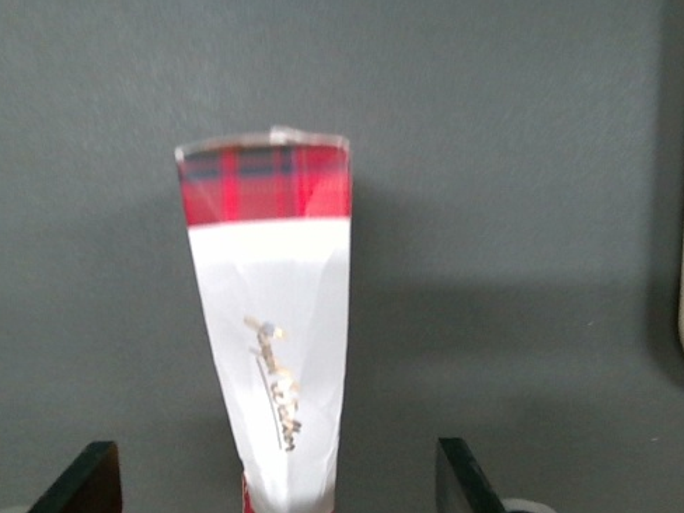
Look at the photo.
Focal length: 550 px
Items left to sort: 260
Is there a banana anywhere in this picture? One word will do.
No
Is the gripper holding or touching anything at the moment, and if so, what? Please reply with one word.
Nothing
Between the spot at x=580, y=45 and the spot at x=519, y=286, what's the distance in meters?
Approx. 0.100 m.
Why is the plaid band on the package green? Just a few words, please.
It's red, not green.
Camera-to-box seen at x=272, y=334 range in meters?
Approx. 0.119 m.
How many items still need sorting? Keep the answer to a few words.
260 items
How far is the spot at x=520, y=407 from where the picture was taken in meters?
Approx. 0.237 m.
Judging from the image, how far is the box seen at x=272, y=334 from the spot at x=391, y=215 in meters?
Approx. 0.119 m.
